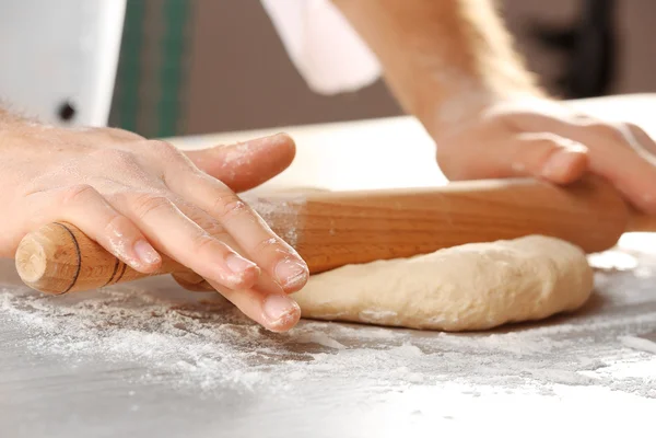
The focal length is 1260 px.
The actual distance between point (0, 321) and the pizza dough at (455, 286) is close to 10.5 inches.
The distance from the camera to the pizza dough at (455, 286) exceeds that to point (176, 248) by 4.1 inches.
In the depth comparison of point (471, 191) and point (0, 321), the closer one is point (0, 321).
The camera is separated from point (69, 177) by 27.7 inches.
The actual distance between point (471, 191) and point (69, 177) is close to 10.9 inches.
